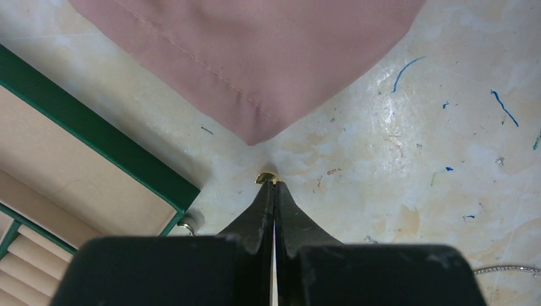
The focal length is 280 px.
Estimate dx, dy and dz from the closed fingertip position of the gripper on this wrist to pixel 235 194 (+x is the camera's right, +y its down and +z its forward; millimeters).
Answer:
(-23, 5, 12)

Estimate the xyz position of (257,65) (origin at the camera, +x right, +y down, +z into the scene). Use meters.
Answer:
(-0.008, -0.039, 0.122)

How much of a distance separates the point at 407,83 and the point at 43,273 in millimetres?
233

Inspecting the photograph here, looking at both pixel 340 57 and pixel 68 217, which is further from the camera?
pixel 68 217

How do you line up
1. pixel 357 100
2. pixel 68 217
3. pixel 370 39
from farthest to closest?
pixel 68 217
pixel 357 100
pixel 370 39

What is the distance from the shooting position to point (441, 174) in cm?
15.0

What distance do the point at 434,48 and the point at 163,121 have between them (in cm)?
14.2

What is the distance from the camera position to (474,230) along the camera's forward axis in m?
0.159

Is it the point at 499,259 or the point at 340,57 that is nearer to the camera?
the point at 340,57

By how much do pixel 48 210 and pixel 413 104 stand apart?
21.1 centimetres

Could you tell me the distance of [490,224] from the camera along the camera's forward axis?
0.157 m

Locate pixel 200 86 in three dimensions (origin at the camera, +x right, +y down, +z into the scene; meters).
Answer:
(-0.034, -0.030, 0.125)

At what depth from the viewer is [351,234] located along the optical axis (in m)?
0.165

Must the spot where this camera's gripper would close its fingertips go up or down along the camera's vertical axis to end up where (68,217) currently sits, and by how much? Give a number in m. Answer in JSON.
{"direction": "down", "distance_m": 0.019}

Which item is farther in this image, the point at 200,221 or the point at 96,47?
the point at 200,221

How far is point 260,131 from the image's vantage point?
126 mm

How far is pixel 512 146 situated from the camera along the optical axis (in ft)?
0.467

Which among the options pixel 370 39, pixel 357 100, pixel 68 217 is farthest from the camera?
pixel 68 217

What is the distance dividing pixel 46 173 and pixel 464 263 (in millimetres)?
203

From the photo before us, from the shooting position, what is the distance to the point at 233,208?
0.164 m

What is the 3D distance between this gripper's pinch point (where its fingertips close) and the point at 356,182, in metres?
0.046

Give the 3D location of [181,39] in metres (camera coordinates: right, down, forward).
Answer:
(-0.043, -0.052, 0.125)

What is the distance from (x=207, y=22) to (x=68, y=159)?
0.114 meters

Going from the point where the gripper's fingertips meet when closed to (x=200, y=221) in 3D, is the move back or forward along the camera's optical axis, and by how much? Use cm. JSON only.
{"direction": "forward", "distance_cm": 2.0}

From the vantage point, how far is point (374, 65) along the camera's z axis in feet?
0.408

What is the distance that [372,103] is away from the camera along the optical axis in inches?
5.51

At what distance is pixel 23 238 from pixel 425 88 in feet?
0.770
